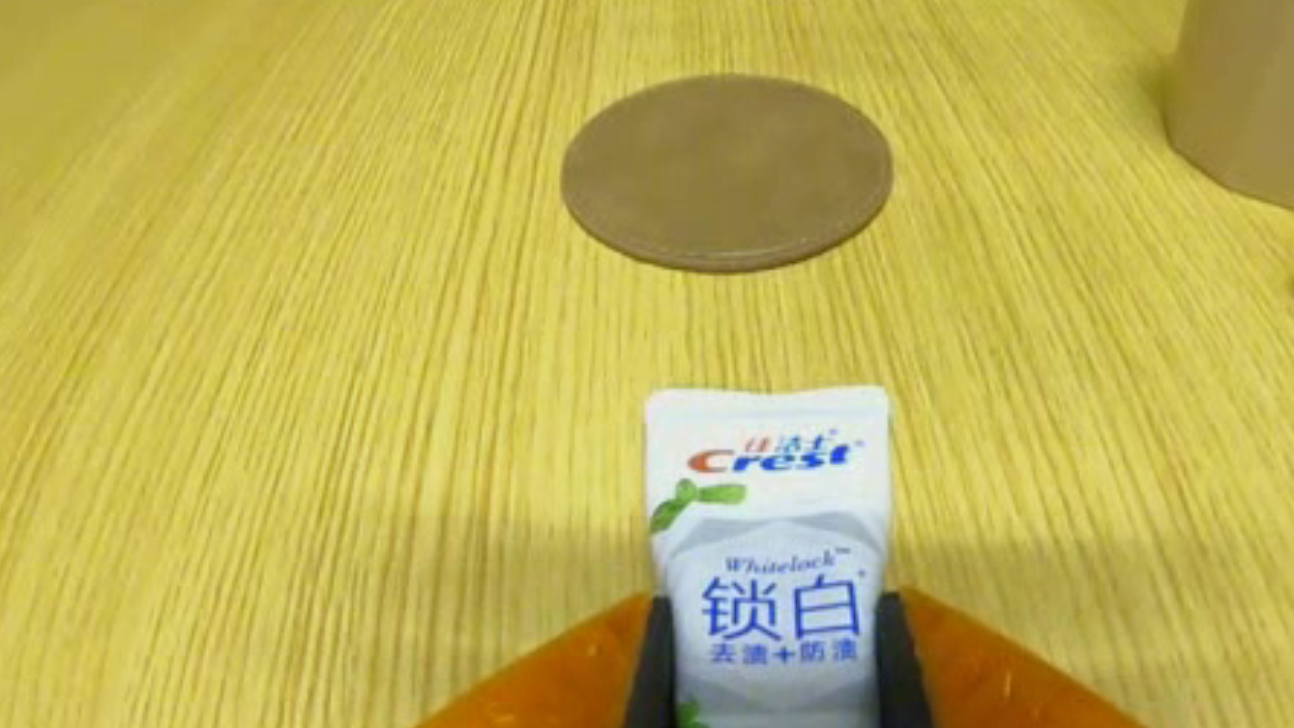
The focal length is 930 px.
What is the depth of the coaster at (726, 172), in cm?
24.8
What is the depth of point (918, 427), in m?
0.183
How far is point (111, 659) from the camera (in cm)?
12.5
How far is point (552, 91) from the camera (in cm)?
28.1
